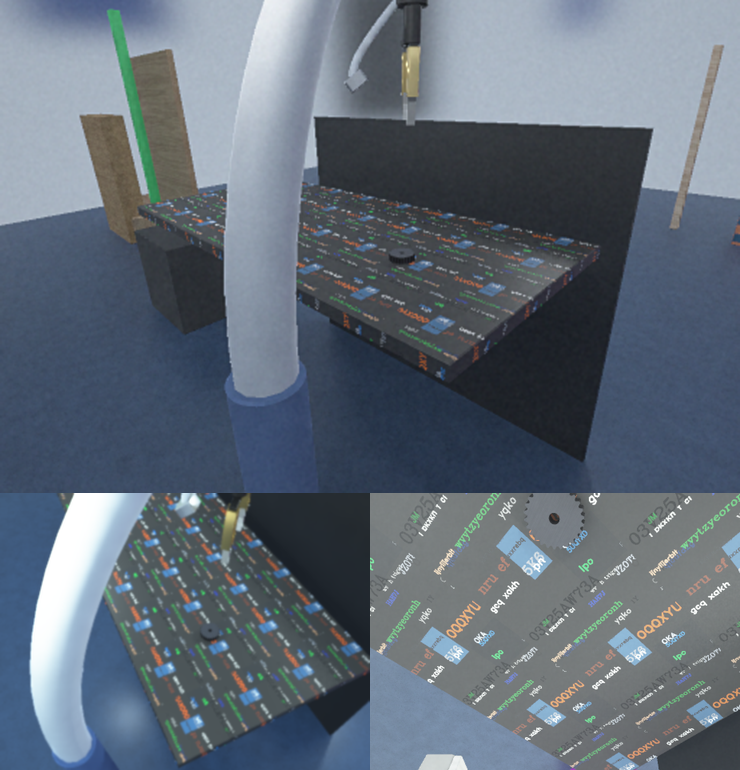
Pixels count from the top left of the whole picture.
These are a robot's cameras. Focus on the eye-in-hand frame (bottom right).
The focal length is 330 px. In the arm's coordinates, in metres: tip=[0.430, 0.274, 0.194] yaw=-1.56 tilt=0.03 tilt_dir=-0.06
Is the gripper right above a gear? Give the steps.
Gear: pixel (559, 505)
Going straight down, the gripper lands at: (611, 534)
Offset right in the picture ≈ -0.045 m
Offset up in the picture ≈ 0.027 m
Picture right, in the arm's axes = (cos(yaw), sin(yaw)) = (cos(-1.56), sin(-1.56)) = (0.011, -1.000)
Picture up, in the arm's axes = (-sin(yaw), cos(yaw)) = (1.000, 0.011)
Move = offset right * picture right + offset up * picture up = -0.045 * (0.011, -1.000) + 0.027 * (1.000, 0.011) = (0.027, 0.045) m
Goal = tip + move = (0.430, 0.274) + (0.027, 0.045) = (0.457, 0.319) m
Length of the move = sqrt(0.027^2 + 0.045^2) = 0.052 m
Lined up (within 0.02 m)? 0.052 >= 0.02, so no
